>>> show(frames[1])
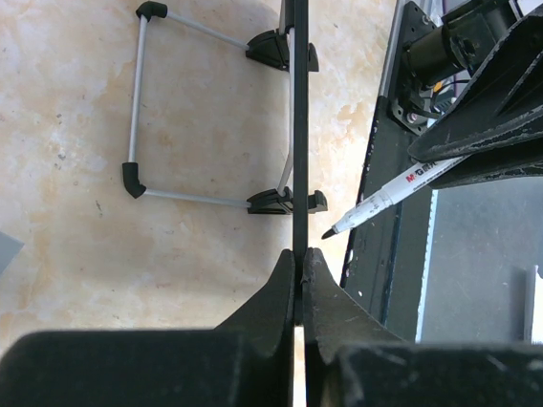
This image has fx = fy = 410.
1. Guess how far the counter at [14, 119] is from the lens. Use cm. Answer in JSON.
{"answer_cm": 27.0}
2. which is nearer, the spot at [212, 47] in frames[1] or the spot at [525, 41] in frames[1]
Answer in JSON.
{"answer": "spot at [525, 41] in frames[1]"}
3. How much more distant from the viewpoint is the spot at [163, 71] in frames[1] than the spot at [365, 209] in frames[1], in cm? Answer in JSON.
{"answer_cm": 15.2}
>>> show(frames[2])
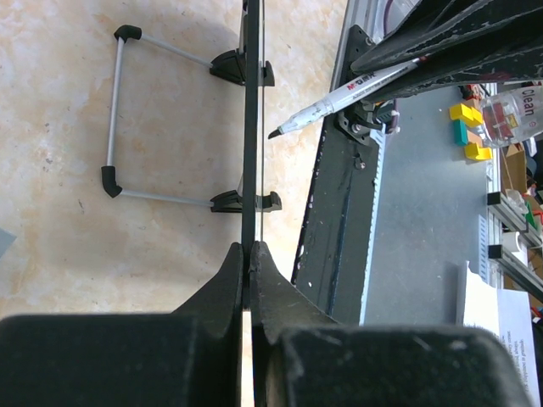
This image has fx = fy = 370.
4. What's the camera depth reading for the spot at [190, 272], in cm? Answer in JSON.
{"answer_cm": 32.7}
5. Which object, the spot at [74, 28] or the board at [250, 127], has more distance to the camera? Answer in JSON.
{"answer": "spot at [74, 28]"}
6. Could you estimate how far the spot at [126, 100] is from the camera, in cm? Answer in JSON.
{"answer_cm": 31.4}
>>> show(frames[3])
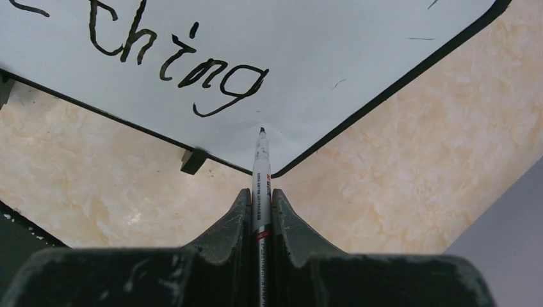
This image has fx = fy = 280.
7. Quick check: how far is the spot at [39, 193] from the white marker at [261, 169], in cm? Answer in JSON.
{"answer_cm": 21.3}
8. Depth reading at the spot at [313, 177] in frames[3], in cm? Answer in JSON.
{"answer_cm": 31.7}
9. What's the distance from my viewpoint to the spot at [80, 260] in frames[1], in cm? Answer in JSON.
{"answer_cm": 27.7}
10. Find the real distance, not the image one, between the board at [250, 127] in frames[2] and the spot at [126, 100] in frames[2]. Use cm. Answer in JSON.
{"answer_cm": 20.1}
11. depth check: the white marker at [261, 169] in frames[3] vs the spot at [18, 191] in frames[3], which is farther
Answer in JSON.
{"answer": "spot at [18, 191] in frames[3]"}
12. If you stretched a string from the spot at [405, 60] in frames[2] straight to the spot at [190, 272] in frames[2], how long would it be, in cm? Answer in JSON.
{"answer_cm": 24.1}
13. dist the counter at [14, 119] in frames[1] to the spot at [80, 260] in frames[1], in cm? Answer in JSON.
{"answer_cm": 9.7}
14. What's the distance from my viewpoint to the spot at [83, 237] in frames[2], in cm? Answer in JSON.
{"answer_cm": 27.1}
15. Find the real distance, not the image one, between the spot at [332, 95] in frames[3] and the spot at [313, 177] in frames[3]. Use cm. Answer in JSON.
{"answer_cm": 15.7}
